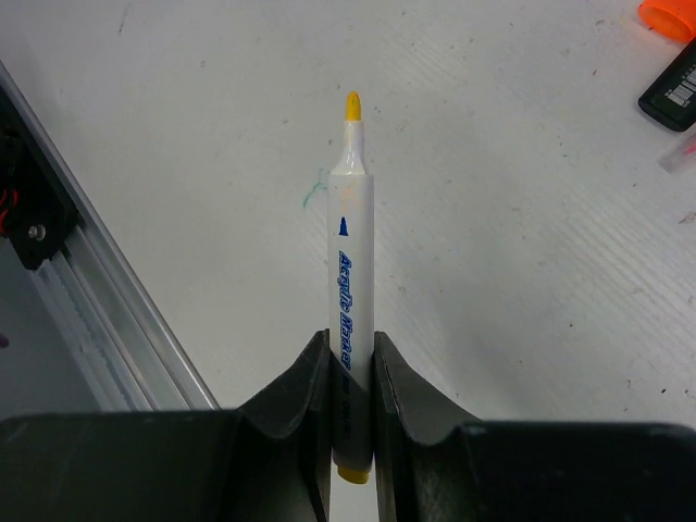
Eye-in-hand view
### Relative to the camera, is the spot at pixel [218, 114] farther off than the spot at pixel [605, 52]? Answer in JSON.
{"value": true}

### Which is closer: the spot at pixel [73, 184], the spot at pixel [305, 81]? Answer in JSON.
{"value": "spot at pixel [305, 81]"}

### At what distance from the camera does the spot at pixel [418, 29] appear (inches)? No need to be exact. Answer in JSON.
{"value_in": 9}

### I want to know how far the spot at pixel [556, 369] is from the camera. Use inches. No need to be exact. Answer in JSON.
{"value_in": 8}

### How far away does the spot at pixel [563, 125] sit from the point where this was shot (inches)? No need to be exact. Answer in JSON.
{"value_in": 8}

